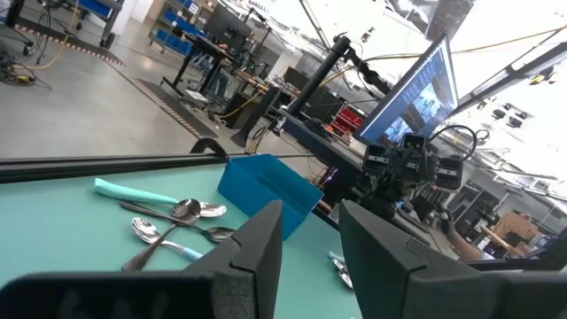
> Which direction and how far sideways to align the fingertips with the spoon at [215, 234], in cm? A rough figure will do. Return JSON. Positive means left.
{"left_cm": 12}
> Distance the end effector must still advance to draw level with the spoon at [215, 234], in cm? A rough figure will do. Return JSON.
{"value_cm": 27}
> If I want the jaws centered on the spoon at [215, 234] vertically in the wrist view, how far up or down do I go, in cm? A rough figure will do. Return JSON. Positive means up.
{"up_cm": -19}
